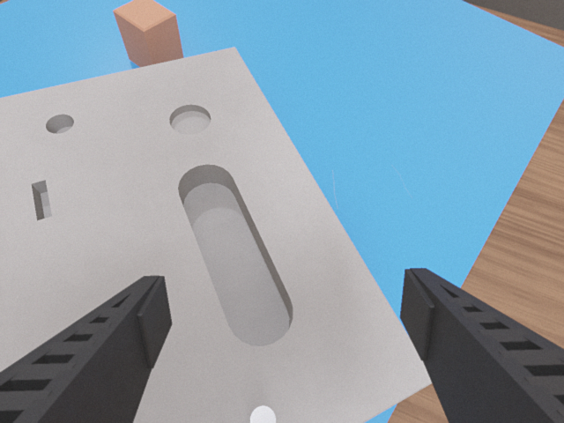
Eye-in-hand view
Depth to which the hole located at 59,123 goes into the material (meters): 0.009
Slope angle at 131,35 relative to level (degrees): 90
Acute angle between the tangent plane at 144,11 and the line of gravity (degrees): 90
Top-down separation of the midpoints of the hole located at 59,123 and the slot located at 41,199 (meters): 0.044
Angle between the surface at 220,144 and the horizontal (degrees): 0
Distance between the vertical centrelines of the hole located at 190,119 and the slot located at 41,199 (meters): 0.077
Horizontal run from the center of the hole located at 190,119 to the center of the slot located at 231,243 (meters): 0.074
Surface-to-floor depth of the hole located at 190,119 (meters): 0.005
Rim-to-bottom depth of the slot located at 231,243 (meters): 0.016
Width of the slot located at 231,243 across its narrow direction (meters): 0.026
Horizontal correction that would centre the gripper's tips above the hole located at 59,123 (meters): 0.144
